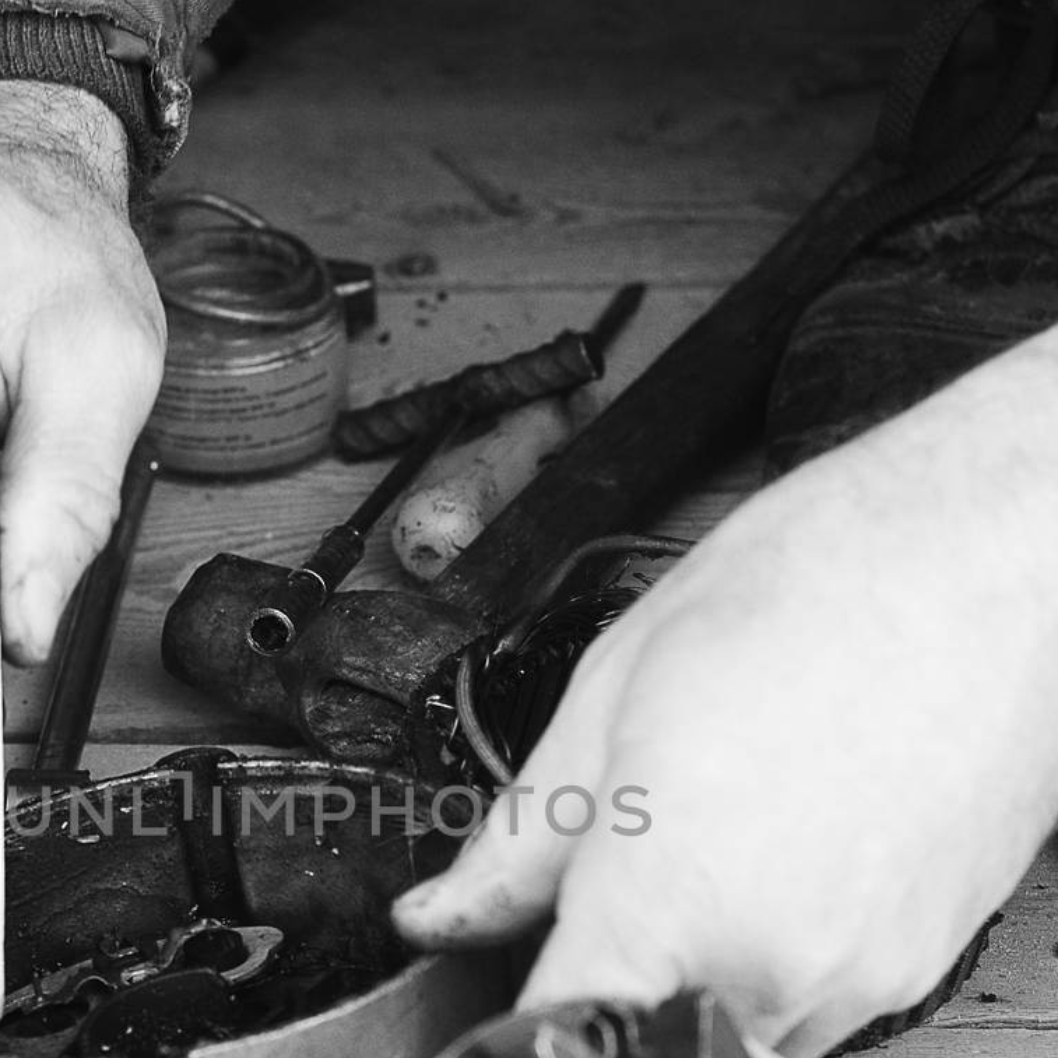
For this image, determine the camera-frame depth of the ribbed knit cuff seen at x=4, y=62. It's 33.0 in away.
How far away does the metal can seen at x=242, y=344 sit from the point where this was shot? 38.2 in.
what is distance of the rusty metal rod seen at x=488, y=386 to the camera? 37.9 in, roughly.
